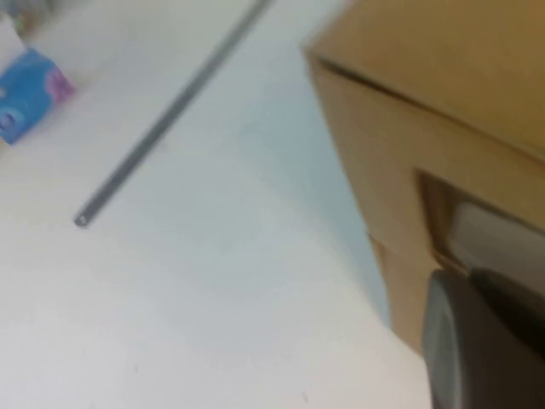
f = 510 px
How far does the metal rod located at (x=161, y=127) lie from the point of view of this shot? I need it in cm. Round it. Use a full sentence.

From where the picture was taken, the metal rod located at (x=161, y=127) is about 69 cm away.

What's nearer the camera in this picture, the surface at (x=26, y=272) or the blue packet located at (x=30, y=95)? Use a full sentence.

Between the surface at (x=26, y=272) and the blue packet located at (x=30, y=95), the lens is nearest to the surface at (x=26, y=272).

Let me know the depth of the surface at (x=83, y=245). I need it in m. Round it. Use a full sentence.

Along the camera's viewing axis, the surface at (x=83, y=245) is 0.61 m out.

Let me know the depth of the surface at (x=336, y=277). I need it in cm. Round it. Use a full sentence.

The range from the camera to the surface at (x=336, y=277) is 48 cm.

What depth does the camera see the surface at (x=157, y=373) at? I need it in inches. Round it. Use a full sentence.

From the lens, the surface at (x=157, y=373) is about 19 in away.

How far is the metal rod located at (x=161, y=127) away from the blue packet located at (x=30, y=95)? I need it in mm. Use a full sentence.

From the metal rod located at (x=161, y=127) to the blue packet located at (x=30, y=95) it is 207 mm.

